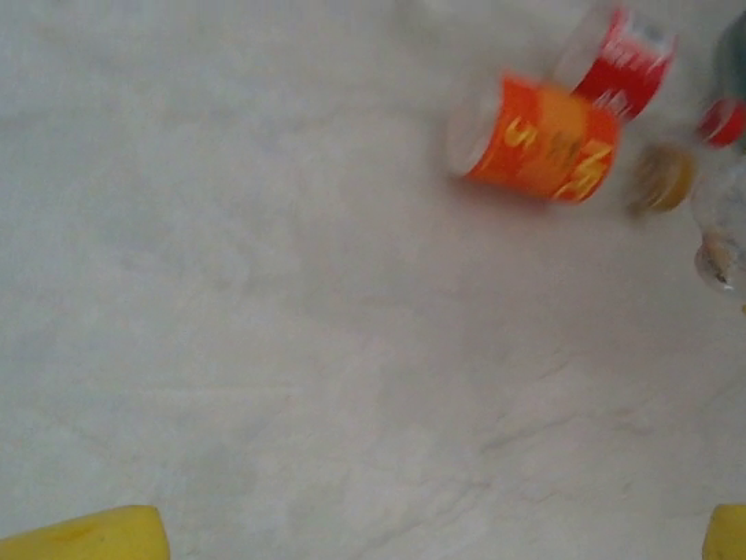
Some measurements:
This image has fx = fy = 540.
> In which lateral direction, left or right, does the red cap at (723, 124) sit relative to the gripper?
right
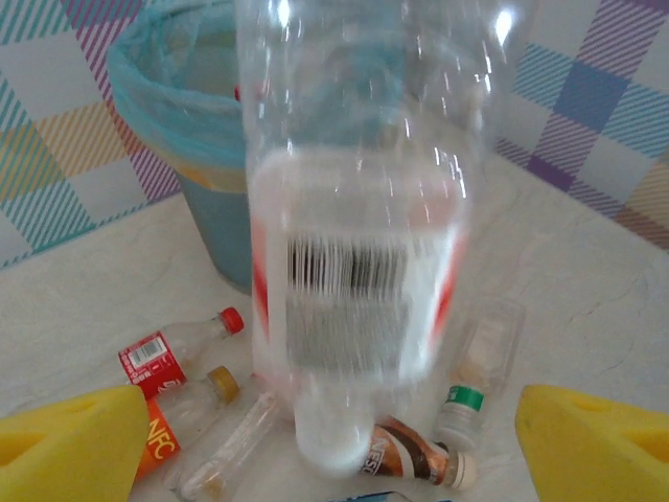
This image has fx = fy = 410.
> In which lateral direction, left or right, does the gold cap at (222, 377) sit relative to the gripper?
left
